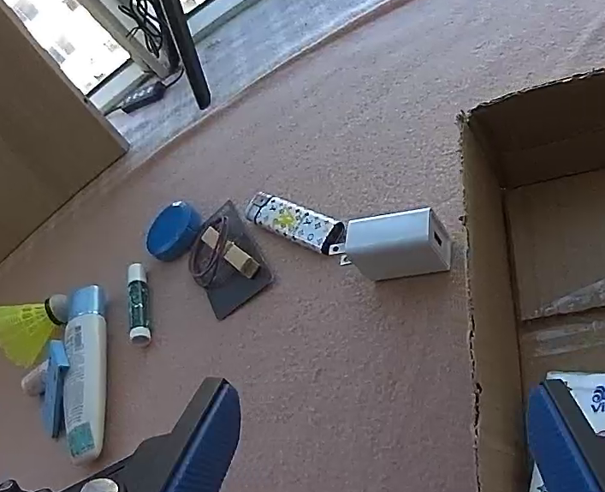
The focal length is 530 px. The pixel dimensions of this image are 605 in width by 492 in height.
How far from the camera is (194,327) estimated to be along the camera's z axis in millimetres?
359

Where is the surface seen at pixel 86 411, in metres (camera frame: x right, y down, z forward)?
(-0.161, 0.118, 0.351)

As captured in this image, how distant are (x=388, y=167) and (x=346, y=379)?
139 mm

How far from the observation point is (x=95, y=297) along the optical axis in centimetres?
41.5

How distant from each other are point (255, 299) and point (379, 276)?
3.63 inches

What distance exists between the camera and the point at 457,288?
0.872 ft

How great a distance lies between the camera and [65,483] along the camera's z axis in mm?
360

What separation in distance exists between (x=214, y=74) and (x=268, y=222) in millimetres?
263

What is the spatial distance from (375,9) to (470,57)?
0.419 feet

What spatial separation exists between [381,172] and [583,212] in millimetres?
136

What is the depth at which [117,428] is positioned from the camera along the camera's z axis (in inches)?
14.01

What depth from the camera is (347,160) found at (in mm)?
359

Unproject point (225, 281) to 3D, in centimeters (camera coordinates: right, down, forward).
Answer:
(-5.4, 2.4, 36.3)

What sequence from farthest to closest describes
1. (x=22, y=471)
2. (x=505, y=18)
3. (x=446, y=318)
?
(x=22, y=471), (x=505, y=18), (x=446, y=318)

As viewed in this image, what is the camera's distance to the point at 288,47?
0.489 m

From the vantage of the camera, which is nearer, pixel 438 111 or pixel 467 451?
pixel 467 451

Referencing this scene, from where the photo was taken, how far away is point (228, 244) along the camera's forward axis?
360 mm

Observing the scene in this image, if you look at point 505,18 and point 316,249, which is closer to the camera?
point 316,249

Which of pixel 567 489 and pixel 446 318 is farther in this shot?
pixel 446 318

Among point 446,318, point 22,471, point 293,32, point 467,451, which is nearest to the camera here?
point 467,451

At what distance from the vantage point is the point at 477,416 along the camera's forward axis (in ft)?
0.546

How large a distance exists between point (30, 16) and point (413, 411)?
632 mm

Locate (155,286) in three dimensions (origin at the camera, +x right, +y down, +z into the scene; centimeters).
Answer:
(-11.7, 3.2, 40.7)
